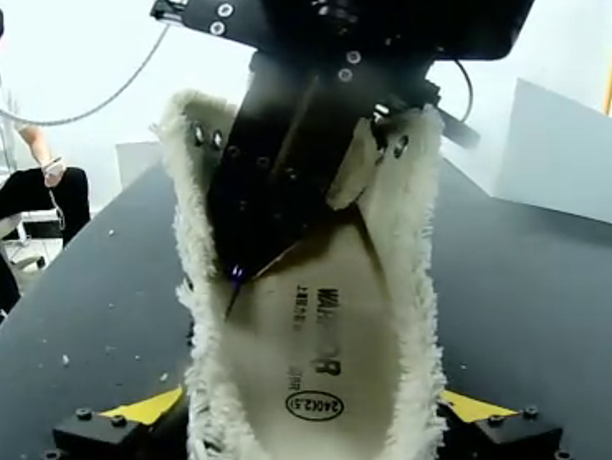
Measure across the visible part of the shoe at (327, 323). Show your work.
True span ≈ 6.9 cm
Opposite edges: (193, 325), (435, 323)
Span in pixels = √((435 − 193)² + (325 − 323)²) = 242 px
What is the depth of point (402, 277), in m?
0.11
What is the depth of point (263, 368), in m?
0.12
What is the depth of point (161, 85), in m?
1.33
